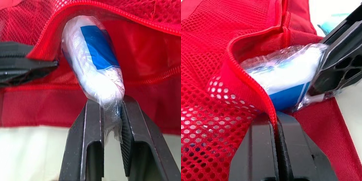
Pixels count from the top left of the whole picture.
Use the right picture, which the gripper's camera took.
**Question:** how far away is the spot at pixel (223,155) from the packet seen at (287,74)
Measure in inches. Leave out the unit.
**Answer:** 2.1

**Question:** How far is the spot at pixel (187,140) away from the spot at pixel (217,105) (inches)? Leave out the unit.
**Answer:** 1.0

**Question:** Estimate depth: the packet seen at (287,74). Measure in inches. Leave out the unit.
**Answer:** 4.2

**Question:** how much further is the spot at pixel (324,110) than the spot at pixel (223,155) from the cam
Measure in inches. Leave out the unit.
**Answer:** 1.6

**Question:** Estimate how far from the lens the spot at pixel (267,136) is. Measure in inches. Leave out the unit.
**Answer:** 2.7

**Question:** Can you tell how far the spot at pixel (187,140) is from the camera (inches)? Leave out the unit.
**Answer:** 3.8

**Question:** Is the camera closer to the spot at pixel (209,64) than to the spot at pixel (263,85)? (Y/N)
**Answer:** N.

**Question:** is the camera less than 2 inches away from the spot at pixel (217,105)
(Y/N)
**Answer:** N.

